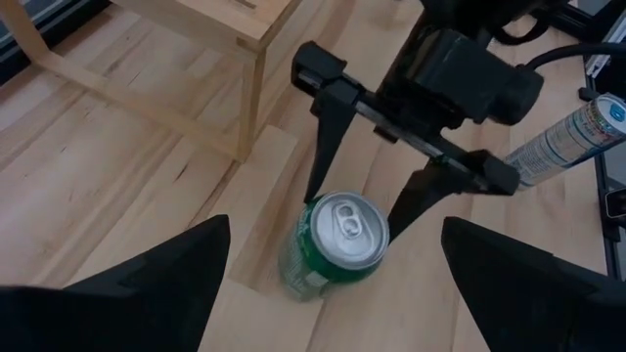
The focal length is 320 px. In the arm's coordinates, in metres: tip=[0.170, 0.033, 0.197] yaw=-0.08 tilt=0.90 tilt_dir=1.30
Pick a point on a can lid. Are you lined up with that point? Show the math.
Can lid: pixel (348, 221)
Spot straight below the gripper: (274, 314)
Offset right in the image ≈ 0.031 m
Offset up in the image ≈ 0.043 m
Image right, in the arm's axes = (cos(yaw), sin(yaw)) = (cos(-0.08), sin(-0.08)) = (0.997, -0.080)
Image up, in the arm's axes = (-sin(yaw), cos(yaw)) = (0.080, 0.997)
Move = offset right × image right + offset up × image up = 0.031 × (0.997, -0.080) + 0.043 × (0.080, 0.997) = (0.034, 0.040) m
Goal = tip + move = (0.170, 0.033) + (0.034, 0.040) = (0.204, 0.073) m
Distance to move = √(0.034² + 0.040²) = 0.052 m
Lined up (within 0.02 m)? 0.052 ≥ 0.02, so no
